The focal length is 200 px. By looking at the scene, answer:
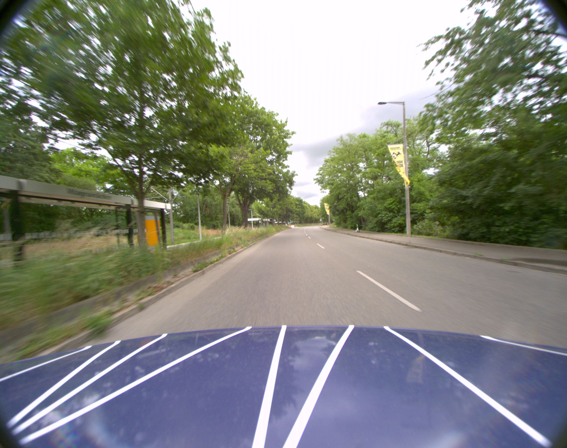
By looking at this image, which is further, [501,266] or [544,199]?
[544,199]

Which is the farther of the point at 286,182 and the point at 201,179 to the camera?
the point at 286,182

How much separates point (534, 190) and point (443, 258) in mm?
4177

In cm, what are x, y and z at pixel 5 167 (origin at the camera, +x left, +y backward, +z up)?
(2066, -1476, 436)

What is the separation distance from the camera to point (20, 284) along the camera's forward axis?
10.4 feet

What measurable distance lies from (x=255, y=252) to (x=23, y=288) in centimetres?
979

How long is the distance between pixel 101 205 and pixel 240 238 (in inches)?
356

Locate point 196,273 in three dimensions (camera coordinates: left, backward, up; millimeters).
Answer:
(2845, -6432, -1511)

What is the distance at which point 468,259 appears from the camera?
25.9ft

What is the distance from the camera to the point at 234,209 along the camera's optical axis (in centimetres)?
6228

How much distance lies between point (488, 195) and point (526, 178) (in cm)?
181

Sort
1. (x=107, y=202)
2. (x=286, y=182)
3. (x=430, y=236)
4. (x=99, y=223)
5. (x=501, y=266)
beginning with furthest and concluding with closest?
(x=99, y=223) → (x=286, y=182) → (x=430, y=236) → (x=107, y=202) → (x=501, y=266)

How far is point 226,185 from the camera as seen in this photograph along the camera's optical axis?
1694 cm

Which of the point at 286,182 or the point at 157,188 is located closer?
the point at 157,188

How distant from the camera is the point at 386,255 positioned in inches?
380

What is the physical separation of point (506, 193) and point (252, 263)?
11.6 metres

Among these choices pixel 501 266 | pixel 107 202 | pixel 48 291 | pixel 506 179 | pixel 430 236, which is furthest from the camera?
pixel 430 236

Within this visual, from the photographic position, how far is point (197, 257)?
7.73 m

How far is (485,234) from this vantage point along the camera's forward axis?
11022mm

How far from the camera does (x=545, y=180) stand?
27.7ft

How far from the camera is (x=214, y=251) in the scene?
9561 millimetres

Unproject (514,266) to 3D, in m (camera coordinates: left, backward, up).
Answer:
(-7.26, -6.28, -1.28)

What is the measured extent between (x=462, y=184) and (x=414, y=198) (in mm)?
7287
